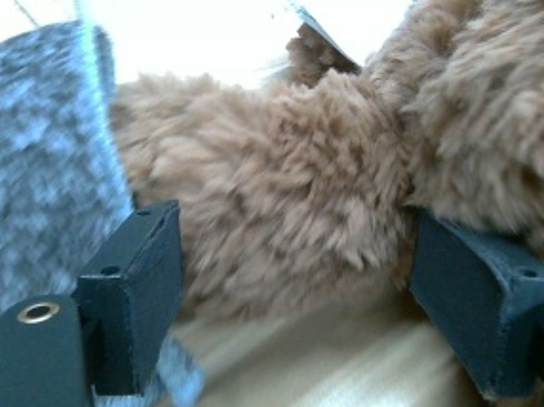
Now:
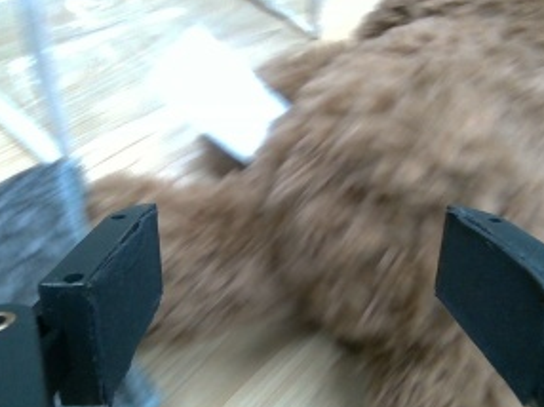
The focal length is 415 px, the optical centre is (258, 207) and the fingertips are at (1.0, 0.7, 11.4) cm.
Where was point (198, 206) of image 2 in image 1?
[277, 114]
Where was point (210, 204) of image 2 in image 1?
[297, 112]
